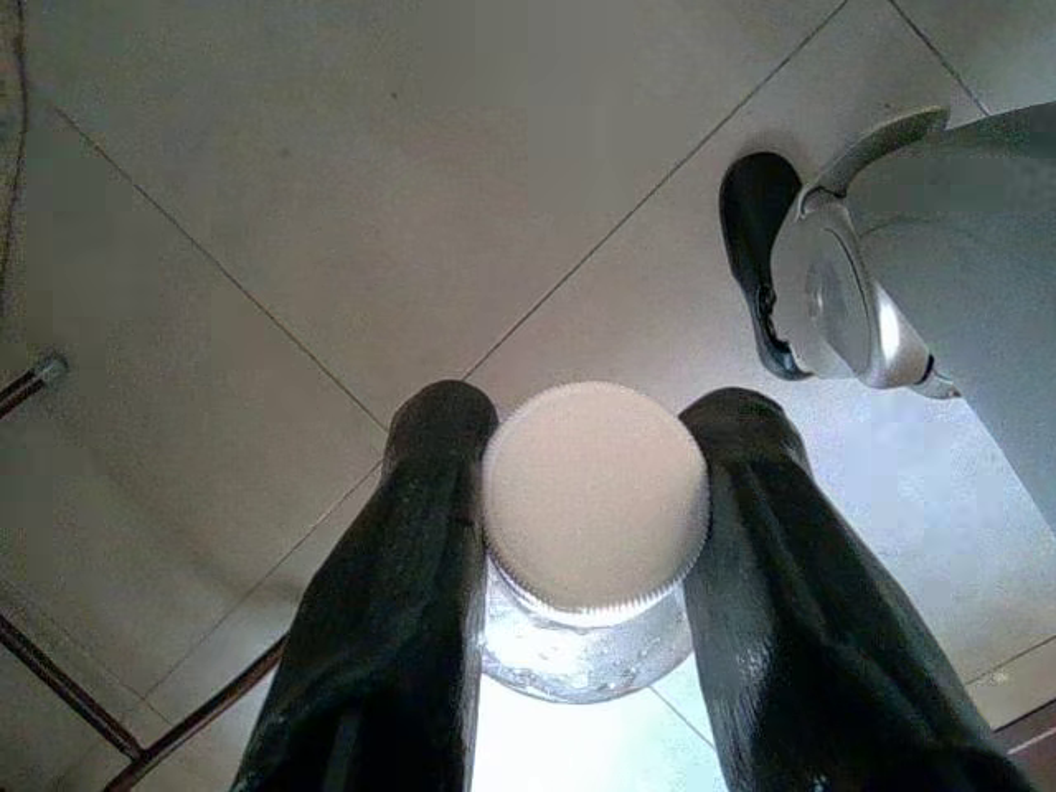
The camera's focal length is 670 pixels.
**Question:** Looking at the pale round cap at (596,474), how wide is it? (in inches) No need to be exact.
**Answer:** Just about 1 in.

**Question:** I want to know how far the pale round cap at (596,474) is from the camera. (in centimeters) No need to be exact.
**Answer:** Depth: 8 cm.

